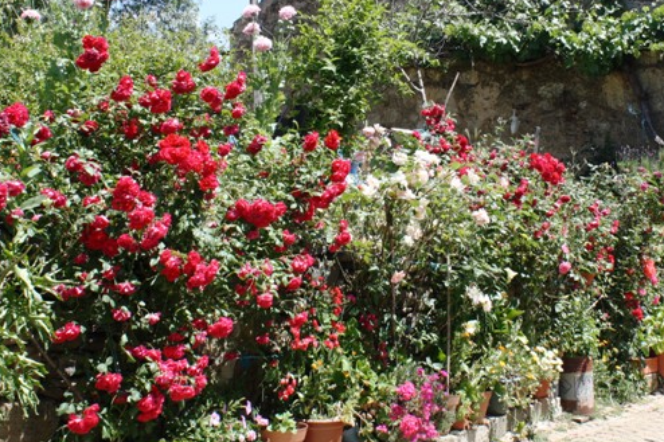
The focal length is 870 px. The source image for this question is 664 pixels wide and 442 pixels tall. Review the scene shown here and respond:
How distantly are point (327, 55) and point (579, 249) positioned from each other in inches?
111

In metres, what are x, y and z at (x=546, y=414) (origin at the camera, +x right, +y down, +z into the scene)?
(1.66, 1.50, 6.73)

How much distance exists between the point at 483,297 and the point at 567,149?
5608 mm

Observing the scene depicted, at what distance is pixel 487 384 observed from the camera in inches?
234

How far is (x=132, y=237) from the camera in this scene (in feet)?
12.3

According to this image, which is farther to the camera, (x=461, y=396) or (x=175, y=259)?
(x=461, y=396)

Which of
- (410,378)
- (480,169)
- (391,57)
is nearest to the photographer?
(410,378)

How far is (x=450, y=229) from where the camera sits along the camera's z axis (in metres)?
5.61

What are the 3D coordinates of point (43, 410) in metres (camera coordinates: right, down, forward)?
(-1.29, 0.84, 4.03)

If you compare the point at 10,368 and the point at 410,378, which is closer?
the point at 10,368

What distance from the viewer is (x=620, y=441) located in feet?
20.7

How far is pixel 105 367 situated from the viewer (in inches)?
148

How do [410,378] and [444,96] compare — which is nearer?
[410,378]

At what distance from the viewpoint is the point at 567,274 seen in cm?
684

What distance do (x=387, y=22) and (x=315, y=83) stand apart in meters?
2.86

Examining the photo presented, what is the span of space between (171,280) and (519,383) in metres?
3.35

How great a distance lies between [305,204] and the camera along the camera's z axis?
15.2ft

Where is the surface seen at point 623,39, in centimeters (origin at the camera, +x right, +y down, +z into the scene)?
(344, -214, 997)

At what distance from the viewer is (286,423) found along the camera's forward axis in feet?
15.0

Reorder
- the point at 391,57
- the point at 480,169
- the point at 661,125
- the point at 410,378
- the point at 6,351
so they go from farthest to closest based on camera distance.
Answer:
the point at 661,125, the point at 391,57, the point at 480,169, the point at 410,378, the point at 6,351

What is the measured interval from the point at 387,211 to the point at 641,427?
2.97 meters

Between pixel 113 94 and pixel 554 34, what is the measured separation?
747 cm

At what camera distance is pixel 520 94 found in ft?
36.1
